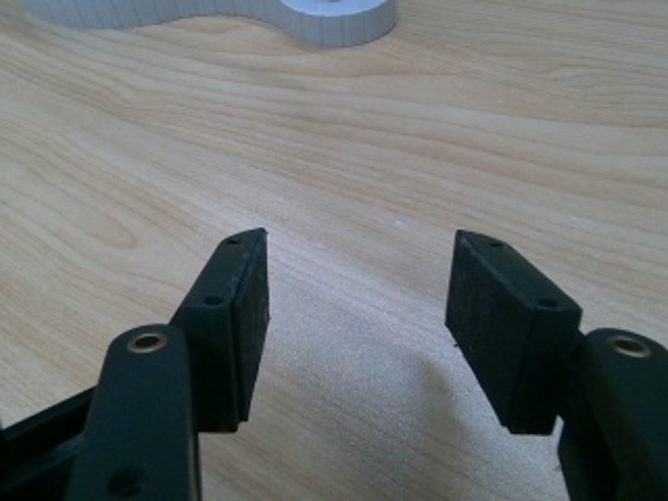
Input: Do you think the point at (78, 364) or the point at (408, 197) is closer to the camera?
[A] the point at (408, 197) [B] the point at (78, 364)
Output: B
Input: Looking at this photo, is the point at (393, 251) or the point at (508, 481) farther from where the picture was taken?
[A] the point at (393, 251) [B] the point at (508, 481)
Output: A
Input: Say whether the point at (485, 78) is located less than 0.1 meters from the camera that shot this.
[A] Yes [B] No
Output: B
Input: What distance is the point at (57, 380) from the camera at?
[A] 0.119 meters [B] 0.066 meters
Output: A
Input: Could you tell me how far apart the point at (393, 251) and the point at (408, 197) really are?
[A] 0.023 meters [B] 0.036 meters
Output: A
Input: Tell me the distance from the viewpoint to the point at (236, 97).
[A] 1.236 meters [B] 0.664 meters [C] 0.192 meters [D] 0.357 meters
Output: C
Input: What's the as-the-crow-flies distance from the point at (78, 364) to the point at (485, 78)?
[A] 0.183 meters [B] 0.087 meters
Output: A
